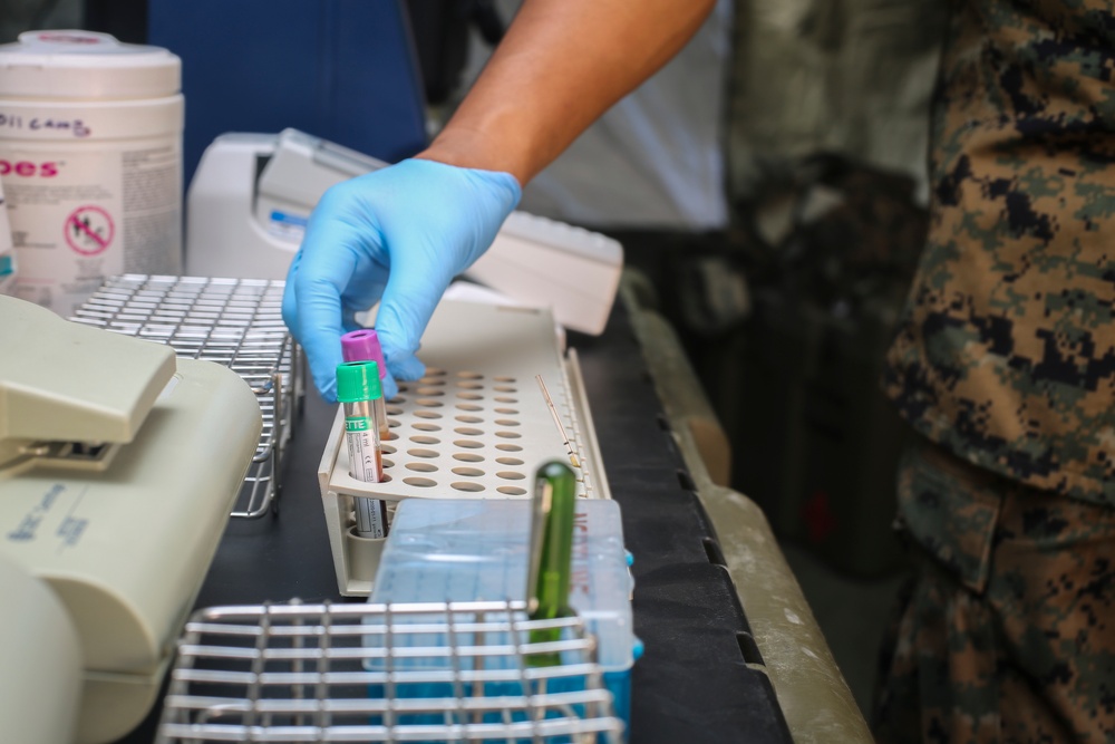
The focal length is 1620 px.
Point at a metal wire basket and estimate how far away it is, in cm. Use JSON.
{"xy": [224, 341], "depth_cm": 80.2}
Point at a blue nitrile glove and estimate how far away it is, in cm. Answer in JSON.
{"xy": [389, 258], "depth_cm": 84.6}
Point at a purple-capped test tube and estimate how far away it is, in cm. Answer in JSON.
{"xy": [368, 353], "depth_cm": 72.2}
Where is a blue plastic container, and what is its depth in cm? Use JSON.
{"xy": [501, 570], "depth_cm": 61.5}
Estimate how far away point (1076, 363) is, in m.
0.92
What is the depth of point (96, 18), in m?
1.17
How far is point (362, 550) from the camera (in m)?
0.70
